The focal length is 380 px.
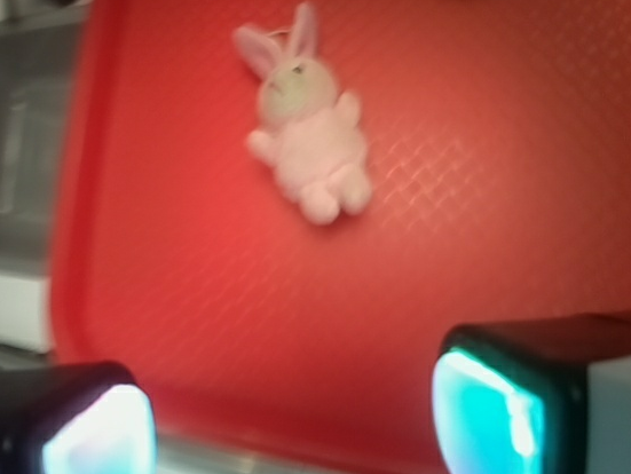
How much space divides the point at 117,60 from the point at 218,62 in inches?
2.50

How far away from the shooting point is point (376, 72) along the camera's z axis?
0.183 meters

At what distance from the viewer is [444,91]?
0.177 m

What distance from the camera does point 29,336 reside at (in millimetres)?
216

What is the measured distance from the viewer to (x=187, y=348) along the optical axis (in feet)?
0.623

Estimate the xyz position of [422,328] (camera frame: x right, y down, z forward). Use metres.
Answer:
(0.048, 0.041, 0.172)

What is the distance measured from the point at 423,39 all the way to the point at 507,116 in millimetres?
53

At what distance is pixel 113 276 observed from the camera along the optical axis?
20.0cm

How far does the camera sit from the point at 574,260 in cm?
16.3

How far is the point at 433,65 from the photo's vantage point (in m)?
0.179

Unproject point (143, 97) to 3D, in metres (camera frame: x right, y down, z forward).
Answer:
(-0.095, -0.078, 0.204)

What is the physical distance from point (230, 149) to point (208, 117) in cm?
2.2

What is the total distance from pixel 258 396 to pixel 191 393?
3.6cm

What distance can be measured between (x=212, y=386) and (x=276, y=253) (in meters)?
0.076

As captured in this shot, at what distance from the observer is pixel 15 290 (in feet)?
0.719

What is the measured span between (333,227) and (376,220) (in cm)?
2.0

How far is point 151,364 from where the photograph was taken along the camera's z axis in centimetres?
19.2

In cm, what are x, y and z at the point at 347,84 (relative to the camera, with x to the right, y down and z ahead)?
(1.6, -7.4, 18.5)
